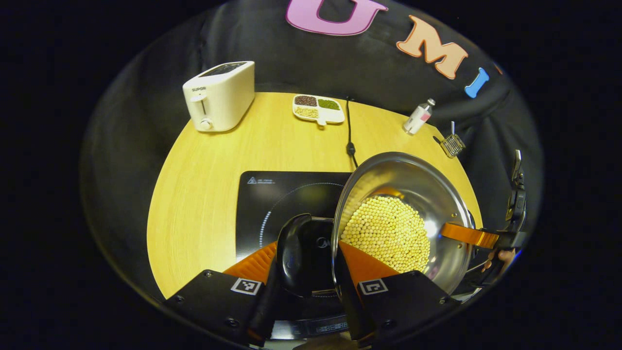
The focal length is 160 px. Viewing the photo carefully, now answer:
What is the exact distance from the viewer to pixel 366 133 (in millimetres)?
434

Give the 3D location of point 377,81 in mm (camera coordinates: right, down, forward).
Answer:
(253, -409, 441)

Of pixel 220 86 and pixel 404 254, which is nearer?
pixel 404 254

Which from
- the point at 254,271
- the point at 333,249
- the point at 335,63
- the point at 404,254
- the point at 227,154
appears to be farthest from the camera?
the point at 335,63

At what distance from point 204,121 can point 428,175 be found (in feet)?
1.47

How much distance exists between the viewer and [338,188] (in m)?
0.24

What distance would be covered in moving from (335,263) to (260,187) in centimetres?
16.3

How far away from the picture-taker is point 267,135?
1.150ft

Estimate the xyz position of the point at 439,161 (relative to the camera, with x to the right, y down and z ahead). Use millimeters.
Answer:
(504, -69, 455)

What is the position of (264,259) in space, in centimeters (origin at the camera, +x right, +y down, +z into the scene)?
(-3.7, 7.4, 10.4)

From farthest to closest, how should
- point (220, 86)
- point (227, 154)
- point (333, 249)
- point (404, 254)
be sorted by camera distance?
point (227, 154) → point (220, 86) → point (404, 254) → point (333, 249)

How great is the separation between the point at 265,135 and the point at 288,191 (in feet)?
0.65

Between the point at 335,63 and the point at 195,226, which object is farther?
the point at 335,63

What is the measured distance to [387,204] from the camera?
21.4cm

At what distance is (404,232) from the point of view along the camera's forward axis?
19.3cm

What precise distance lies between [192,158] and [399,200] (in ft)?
1.38

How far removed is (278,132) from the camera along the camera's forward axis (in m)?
0.36

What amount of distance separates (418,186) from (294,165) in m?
0.24

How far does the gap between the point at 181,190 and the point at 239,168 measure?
13.8 centimetres

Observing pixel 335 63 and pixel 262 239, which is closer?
pixel 262 239

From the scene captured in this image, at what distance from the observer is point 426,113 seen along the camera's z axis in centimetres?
39.7

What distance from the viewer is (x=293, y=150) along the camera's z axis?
339 mm

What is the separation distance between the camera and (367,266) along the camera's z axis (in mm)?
90
